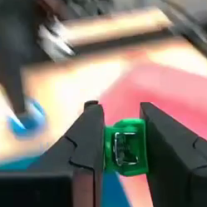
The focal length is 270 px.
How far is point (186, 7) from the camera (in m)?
2.922
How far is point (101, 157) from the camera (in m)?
0.072
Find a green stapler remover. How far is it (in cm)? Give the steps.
Location: (124, 149)
Endpoints: (123, 119), (127, 175)
Apparent span = √((127 - 123)² + (175 - 119)²) = 56 px
Real span ≈ 1.8 cm
Depth = focal length × real span / apparent span = 270 × 1.8 / 56 = 8.7 cm
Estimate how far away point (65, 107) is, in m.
0.484
